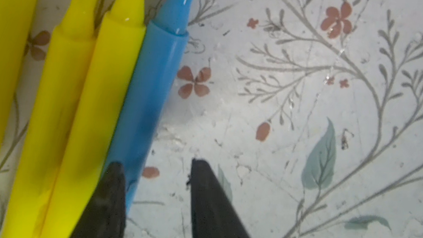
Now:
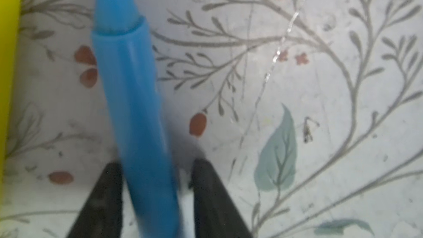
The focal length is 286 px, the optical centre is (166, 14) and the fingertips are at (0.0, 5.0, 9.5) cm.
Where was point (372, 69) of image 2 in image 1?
[394, 94]
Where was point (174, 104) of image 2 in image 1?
[247, 114]
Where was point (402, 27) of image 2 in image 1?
[416, 63]
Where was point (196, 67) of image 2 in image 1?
[266, 86]
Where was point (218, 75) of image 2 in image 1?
[282, 93]
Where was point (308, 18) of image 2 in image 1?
[350, 54]
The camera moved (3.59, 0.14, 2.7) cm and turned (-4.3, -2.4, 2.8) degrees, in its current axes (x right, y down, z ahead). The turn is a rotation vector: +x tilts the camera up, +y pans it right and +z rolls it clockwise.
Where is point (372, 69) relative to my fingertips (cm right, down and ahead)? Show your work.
In image 1: (394, 94)
Lens distortion: small
Corrected for the turn = (394, 94) rotated by (4.3, 2.4, -2.8) degrees = (413, 62)
Parallax in x = 413 − 372 = 41 px
Pixels from centre = 413 − 166 = 247 px
Depth = (focal length × move right − pixels from centre × move ahead) ÷ parallax = (286 × 3.59 − 247 × 2.7) ÷ 41 = (1026.74 − 666.9) ÷ 41 = 359.84 ÷ 41 = 8.8 cm
Right of the camera = (x − centre x) × depth ÷ focal length = (372 − 166) × 8.8 ÷ 286 = 6.3 cm
Down from the camera = (y − centre y) × depth ÷ focal length = (69 − 14) × 8.8 ÷ 286 = 1.7 cm
Offset = (right, down, depth) − fingertips = (6.3, 1.7, 8.8) − (0.0, 5.0, 9.5) = (6.3, -3.3, -0.7) cm
Would the fingertips close on that exact spot? no
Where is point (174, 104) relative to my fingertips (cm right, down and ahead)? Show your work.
In image 1: (247, 114)
Lens distortion: small
Corrected for the turn = (247, 114) rotated by (4.3, 2.4, -2.8) degrees = (262, 87)
Parallax in x = 262 − 174 = 88 px
Pixels from centre = 262 − 166 = 96 px
Depth = (focal length × move right − pixels from centre × move ahead) ÷ parallax = (286 × 3.59 − 96 × 2.7) ÷ 88 = (1026.74 − 259.2) ÷ 88 = 767.54 ÷ 88 = 8.7 cm
Right of the camera ≈ 0.3 cm
Down from the camera ≈ 2.6 cm
Offset = (right, down, depth) − fingertips = (0.3, 2.6, 8.7) − (0.0, 5.0, 9.5) = (0.3, -2.4, -0.8) cm
Would the fingertips close on that exact spot? no
